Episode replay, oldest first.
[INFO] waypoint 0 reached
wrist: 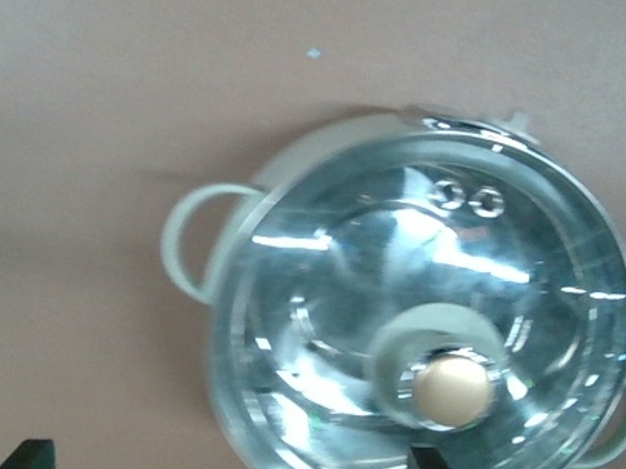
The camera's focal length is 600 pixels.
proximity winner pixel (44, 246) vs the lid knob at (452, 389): The lid knob at (452, 389).
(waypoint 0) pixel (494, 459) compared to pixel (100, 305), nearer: Pixel (494, 459).
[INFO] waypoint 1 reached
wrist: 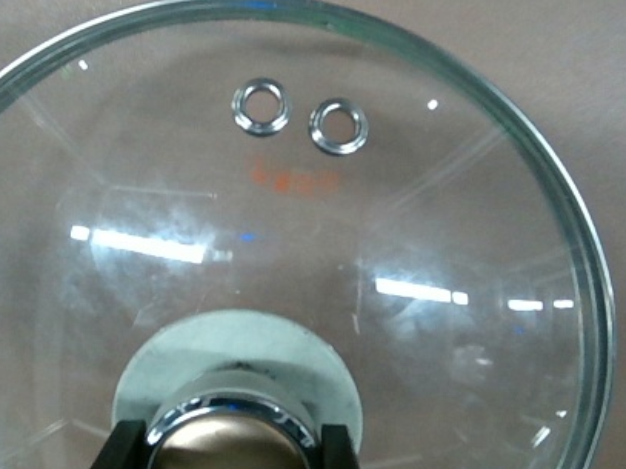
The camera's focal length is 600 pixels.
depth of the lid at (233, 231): 23.9 cm.
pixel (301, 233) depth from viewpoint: 24.3 cm.
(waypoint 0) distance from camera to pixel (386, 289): 41.4 cm.
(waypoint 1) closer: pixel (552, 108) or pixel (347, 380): Pixel (347, 380).
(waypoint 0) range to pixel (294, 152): 37.1 cm.
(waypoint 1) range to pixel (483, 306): 23.1 cm.
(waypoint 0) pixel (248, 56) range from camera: 42.3 cm.
